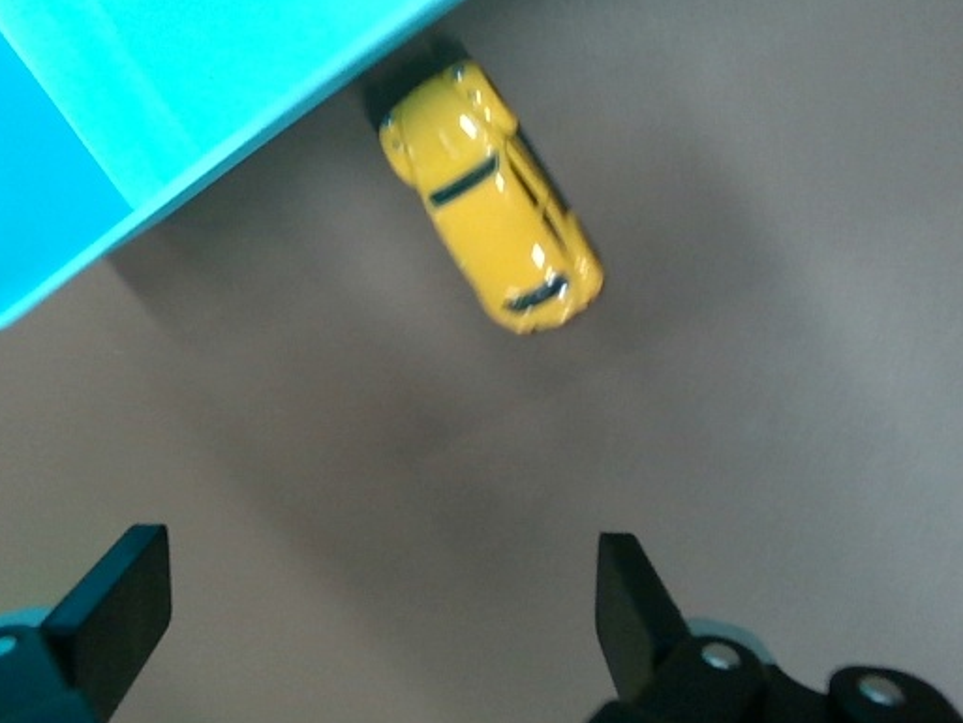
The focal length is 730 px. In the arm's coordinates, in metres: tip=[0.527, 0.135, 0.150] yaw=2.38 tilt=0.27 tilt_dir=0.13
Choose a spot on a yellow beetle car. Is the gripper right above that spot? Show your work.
Yellow beetle car: pixel (451, 139)
Spot straight below the gripper: (469, 333)
Error right in the image ≈ -0.002 m
Error up in the image ≈ 0.084 m
Image right, in the arm's axes = (cos(yaw), sin(yaw)) = (cos(2.38), sin(2.38)) = (-0.724, 0.690)
Image up, in the arm's axes = (-sin(yaw), cos(yaw)) = (-0.690, -0.724)
Move = error right * image right + error up * image up = -0.002 * (-0.724, 0.690) + 0.084 * (-0.690, -0.724) = (-0.057, -0.062) m
Target = tip + move = (0.527, 0.135) + (-0.057, -0.062) = (0.470, 0.073) m
Distance to move = sqrt((-0.057)^2 + (-0.062)^2) = 0.084 m
Lined up (within 0.02 m)? 0.084 >= 0.02, so no
